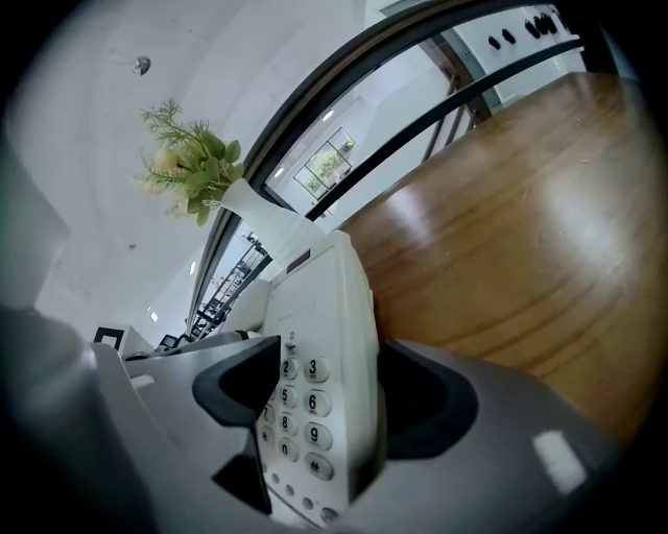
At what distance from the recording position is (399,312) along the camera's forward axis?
159mm

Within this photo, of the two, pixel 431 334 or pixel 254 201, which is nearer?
pixel 431 334

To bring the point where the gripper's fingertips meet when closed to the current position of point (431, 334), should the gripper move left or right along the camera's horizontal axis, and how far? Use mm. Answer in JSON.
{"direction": "right", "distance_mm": 93}

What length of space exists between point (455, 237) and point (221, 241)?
2.623 feet

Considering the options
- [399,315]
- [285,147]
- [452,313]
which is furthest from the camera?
[285,147]

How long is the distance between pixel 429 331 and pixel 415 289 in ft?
0.16

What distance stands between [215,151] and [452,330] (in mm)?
365

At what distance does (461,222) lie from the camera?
0.16 metres

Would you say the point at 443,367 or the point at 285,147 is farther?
the point at 285,147

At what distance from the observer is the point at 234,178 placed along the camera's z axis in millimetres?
232

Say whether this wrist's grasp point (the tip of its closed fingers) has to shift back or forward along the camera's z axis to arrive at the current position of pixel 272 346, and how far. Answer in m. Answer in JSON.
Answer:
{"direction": "back", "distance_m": 0.031}

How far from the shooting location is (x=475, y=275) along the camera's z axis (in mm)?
117

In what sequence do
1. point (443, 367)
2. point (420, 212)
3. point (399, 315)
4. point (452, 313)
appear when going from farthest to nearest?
point (420, 212), point (399, 315), point (452, 313), point (443, 367)

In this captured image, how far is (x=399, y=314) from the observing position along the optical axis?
0.16 m

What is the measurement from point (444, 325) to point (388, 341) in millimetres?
80

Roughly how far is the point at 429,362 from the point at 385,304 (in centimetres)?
12.9

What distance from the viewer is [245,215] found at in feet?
0.79

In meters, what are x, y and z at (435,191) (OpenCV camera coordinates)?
(0.177, -0.128, 0.230)

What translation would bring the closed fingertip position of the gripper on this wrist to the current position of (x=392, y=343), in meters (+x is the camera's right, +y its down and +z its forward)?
(0.037, -0.014, -0.035)

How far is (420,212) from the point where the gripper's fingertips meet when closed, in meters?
0.24

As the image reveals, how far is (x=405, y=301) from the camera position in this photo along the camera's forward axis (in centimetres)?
16.1

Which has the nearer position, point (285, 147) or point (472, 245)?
point (472, 245)

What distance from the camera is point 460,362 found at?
4.9 centimetres

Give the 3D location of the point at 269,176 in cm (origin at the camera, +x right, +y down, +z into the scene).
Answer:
(-19.8, -27.7, 43.7)

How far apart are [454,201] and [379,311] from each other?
0.625 ft

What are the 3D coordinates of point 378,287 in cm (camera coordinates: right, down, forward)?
(6.0, 3.0, 20.6)

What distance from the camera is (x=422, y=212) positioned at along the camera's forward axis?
22.7 centimetres
